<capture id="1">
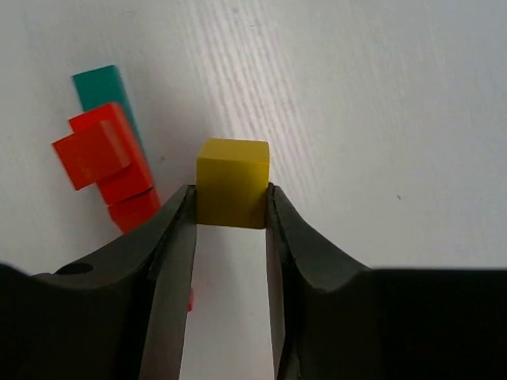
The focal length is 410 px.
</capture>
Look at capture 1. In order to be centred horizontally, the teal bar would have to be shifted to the right.
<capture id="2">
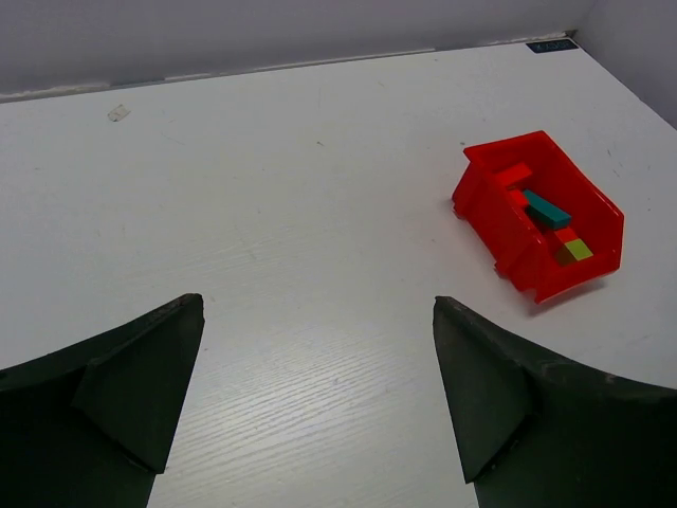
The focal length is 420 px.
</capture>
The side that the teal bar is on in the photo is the right.
